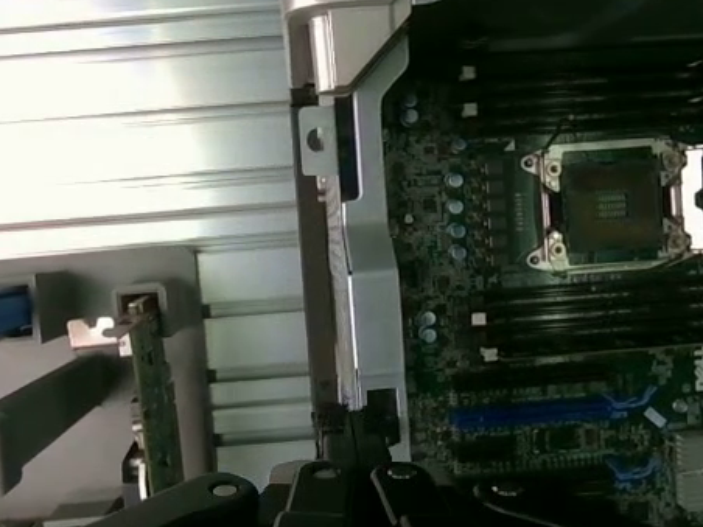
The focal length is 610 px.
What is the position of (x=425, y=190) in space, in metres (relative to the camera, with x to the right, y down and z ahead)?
(0.042, -0.042, 0.354)

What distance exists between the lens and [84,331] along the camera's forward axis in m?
0.242

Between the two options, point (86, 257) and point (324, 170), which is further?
point (86, 257)

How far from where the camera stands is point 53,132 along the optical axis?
14.01 inches

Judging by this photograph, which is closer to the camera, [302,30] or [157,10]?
[302,30]

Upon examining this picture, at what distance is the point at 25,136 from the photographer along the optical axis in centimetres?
35.5

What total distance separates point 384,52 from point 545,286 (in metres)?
0.201

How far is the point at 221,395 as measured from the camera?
0.372 meters

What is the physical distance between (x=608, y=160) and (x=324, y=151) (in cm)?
21.5

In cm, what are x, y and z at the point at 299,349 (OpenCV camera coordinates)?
(-3.2, 5.2, 37.3)

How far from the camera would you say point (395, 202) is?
35.4cm

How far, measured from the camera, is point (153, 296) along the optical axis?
1.070 ft

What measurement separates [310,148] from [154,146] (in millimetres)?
179

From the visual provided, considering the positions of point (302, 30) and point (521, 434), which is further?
point (521, 434)

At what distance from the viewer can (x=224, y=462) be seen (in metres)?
0.375

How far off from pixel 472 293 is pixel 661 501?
170mm

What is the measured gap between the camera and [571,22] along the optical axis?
0.321 meters

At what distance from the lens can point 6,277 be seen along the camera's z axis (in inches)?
13.89

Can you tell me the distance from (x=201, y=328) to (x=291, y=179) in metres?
0.105

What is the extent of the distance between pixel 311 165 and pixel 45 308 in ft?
0.652

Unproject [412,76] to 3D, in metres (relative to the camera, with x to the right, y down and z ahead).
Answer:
(0.035, -0.106, 0.348)
